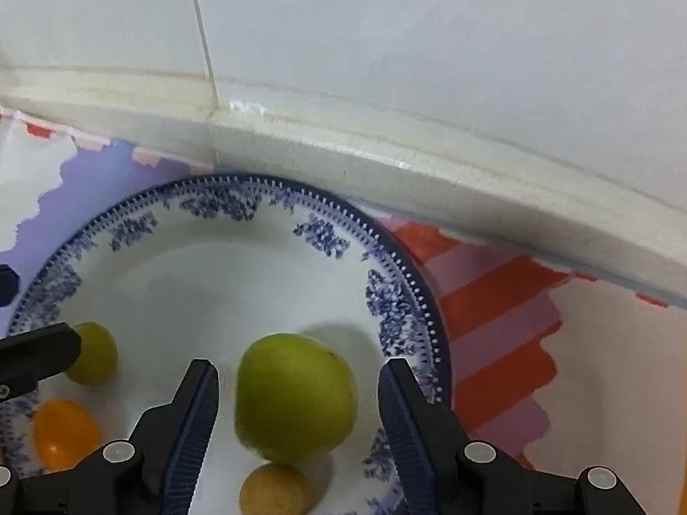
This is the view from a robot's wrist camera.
Quick one: is the green apple near column 297, row 402 under 2 cm wide?
=> Nope
Okay, the green apple near column 297, row 402 versus the blue-patterned plate: which one's closer to the camera?
=> The green apple is in front.
